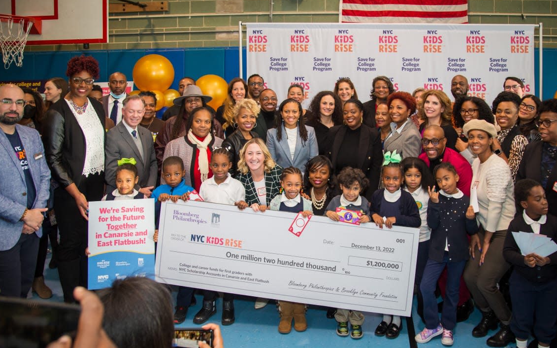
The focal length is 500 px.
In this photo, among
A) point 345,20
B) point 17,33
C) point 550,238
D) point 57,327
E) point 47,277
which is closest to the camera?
point 57,327

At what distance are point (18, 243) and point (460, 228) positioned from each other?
3631mm

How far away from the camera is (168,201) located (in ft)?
14.8

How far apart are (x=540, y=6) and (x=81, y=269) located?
950cm

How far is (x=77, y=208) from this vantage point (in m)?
4.49

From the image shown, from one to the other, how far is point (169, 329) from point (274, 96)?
479 centimetres

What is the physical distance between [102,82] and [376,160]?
720cm

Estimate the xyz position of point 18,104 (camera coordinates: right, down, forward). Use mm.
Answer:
(-2032, -545, 3892)

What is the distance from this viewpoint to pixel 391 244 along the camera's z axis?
4212mm

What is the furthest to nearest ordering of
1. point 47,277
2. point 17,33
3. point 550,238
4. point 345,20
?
point 345,20 > point 17,33 > point 47,277 > point 550,238

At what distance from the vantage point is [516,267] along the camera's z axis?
3.99 metres

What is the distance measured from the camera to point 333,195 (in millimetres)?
4847

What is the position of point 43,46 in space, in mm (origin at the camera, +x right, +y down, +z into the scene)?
(-5142, -2798, 10903)

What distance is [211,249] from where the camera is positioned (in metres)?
4.49

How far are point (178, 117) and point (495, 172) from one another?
3359mm

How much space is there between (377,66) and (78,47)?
6.42 metres

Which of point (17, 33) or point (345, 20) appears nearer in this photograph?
point (17, 33)

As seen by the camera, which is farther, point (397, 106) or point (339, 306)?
point (397, 106)

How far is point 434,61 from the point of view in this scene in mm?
8591

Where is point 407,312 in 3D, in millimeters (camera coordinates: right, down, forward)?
(1094, 1180, 4230)

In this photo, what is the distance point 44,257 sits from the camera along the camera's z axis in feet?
17.6

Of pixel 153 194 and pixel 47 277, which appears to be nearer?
pixel 153 194

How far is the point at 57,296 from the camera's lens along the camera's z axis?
5.24 m
